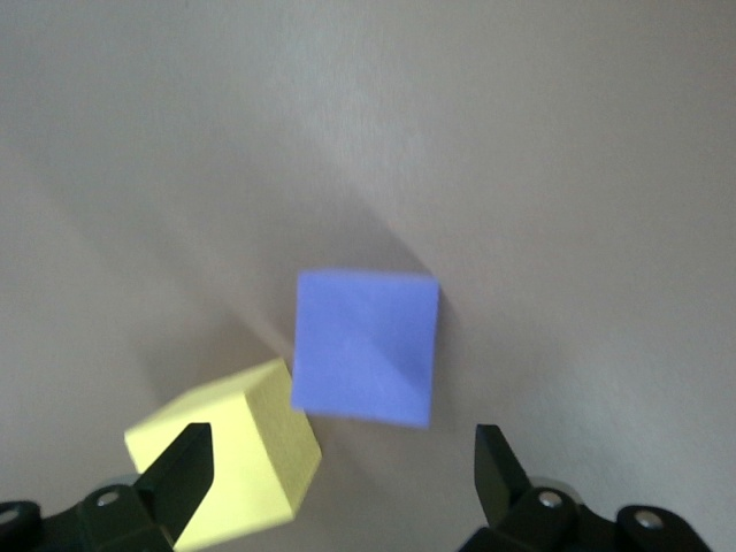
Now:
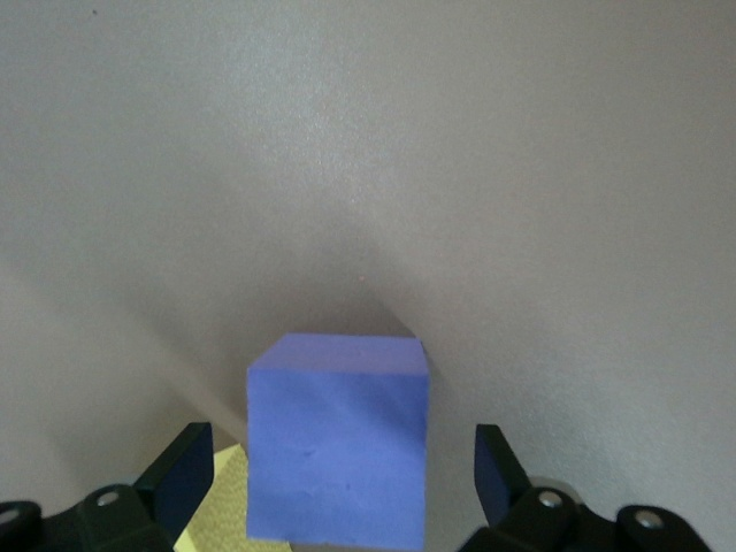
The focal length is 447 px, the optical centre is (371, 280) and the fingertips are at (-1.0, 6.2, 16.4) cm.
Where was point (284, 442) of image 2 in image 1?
[323, 333]
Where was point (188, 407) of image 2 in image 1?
[243, 327]
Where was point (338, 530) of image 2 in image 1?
[361, 405]
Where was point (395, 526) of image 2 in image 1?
[406, 404]
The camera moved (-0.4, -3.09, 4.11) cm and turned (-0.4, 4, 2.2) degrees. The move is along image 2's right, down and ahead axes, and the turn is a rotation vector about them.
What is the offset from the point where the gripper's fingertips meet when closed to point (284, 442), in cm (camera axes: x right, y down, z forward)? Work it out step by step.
In image 1: (323, 333)
Lens distortion: small
Without the rotation = (323, 333) rotated by (0.4, -4, -2.2) degrees = (293, 333)
Disparity in y = 333 - 442 = -109 px
Pixels from centre = 333 - 280 = 53 px
Depth = (focal length × move down - pixels from centre × move ahead) / disparity = (447 × (-3.09) - 53 × 4.11) / (-109) = (-1381.23 - 217.83) / (-109) = -1599.06 / (-109) = 14.7 cm
Right of the camera = (x - centre x) × depth / focal length = (284 - 371) × 14.7 / 447 = -2.9 cm
Down from the camera = (y - centre y) × depth / focal length = (442 - 280) × 14.7 / 447 = 5.3 cm
Offset = (right, down, depth) - fingertips = (-2.9, 5.3, 14.7) - (-1.0, 6.2, 16.4) = (-1.9, -0.9, -1.7) cm
Between the fingers? maybe
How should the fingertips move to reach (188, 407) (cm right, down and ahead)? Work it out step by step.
In image 1: (243, 327)
Lens distortion: small
Without the rotation = (243, 327) rotated by (0.4, -4, -2.2) degrees = (211, 330)
Disparity in y = 330 - 407 = -77 px
Pixels from centre = 330 - 280 = 50 px
Depth = (focal length × move down - pixels from centre × move ahead) / disparity = (447 × (-3.09) - 50 × 4.11) / (-77) = (-1381.23 - 205.5) / (-77) = -1586.73 / (-77) = 20.6 cm
Right of the camera = (x - centre x) × depth / focal length = (188 - 371) × 20.6 / 447 = -8.4 cm
Down from the camera = (y - centre y) × depth / focal length = (407 - 280) × 20.6 / 447 = 5.9 cm
Offset = (right, down, depth) - fingertips = (-8.4, 5.9, 20.6) - (-1.0, 6.2, 16.4) = (-7.4, -0.3, 4.2) cm
Between the fingers? no
